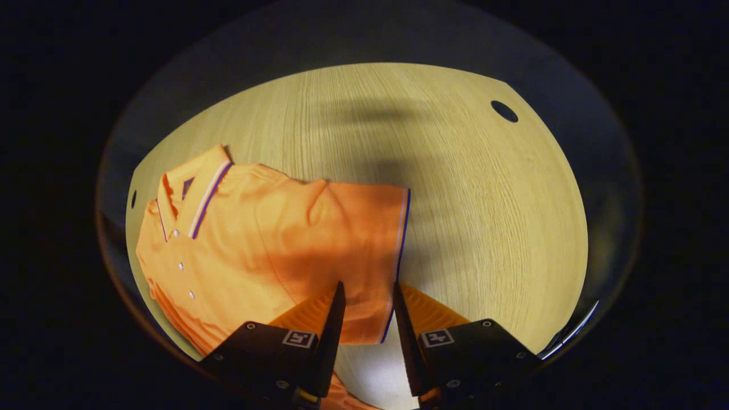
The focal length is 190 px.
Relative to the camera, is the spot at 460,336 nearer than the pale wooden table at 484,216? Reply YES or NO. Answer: YES
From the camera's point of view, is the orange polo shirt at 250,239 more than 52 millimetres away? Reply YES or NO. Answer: YES
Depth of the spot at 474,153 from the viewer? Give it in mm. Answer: The depth is 146 millimetres.
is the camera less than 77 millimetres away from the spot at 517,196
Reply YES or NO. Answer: NO
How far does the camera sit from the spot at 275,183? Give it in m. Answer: Its depth is about 0.139 metres.
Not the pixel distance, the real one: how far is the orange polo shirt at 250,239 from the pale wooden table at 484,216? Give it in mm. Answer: It's about 196 millimetres.
